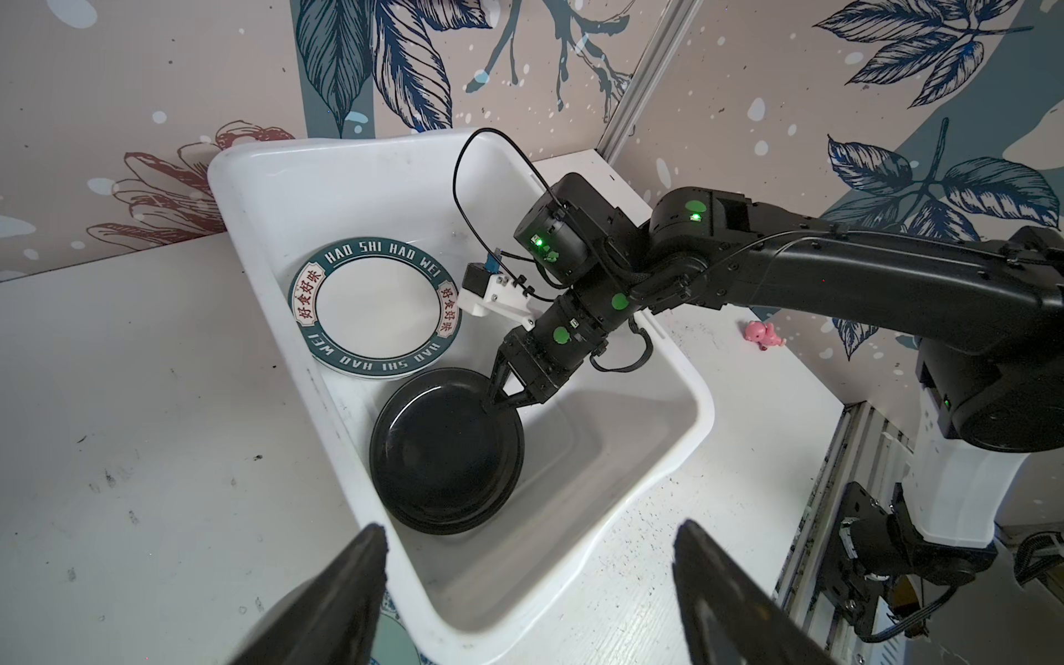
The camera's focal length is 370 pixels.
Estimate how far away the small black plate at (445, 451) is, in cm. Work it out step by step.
True size ≈ 15.1 cm
Edge pixels: (393, 394), (497, 510)
Size in pixels = sqrt((497 - 393)^2 + (510 - 394)^2) = 156 px
Depth = focal length * true size / size in pixels = 370 * 15.1 / 156 = 35.8 cm
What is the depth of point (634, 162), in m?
0.879
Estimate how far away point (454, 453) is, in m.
0.391
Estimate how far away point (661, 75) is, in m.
0.765
